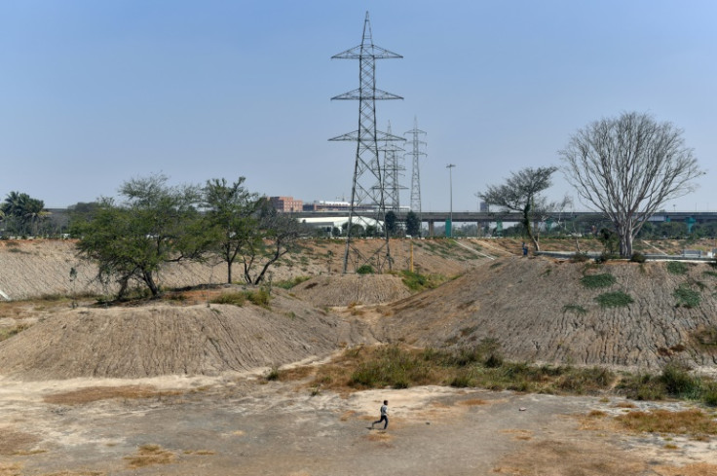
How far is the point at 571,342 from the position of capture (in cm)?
4047

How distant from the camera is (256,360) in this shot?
128 ft

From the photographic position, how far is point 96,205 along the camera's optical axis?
2083 inches

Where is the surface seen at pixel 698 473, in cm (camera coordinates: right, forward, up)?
(1139, 2097, -791)

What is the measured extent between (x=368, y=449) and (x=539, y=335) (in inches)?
850

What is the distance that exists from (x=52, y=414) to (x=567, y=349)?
29.5 meters

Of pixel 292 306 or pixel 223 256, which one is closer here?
pixel 292 306

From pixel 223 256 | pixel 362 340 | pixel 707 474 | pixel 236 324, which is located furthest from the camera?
pixel 223 256

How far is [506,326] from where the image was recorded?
44781 mm

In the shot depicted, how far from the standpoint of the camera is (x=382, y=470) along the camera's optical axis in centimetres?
2203

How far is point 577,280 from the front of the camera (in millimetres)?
47156

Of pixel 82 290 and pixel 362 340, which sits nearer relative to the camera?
pixel 362 340

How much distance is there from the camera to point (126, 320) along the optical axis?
38562 millimetres

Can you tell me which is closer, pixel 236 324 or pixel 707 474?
pixel 707 474

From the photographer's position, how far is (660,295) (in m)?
43.3

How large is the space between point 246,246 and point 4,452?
37615 millimetres

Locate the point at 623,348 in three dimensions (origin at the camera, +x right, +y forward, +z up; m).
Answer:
(16.47, 38.78, -6.89)

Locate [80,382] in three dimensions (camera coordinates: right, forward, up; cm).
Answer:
(-1502, 3375, -778)

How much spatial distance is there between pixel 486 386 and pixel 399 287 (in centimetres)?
3565

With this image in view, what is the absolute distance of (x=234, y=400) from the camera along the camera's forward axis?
31562 mm

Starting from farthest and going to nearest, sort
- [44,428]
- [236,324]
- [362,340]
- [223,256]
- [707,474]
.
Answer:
[223,256], [362,340], [236,324], [44,428], [707,474]

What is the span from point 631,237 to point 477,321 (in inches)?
729

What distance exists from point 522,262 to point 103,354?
34.8 meters
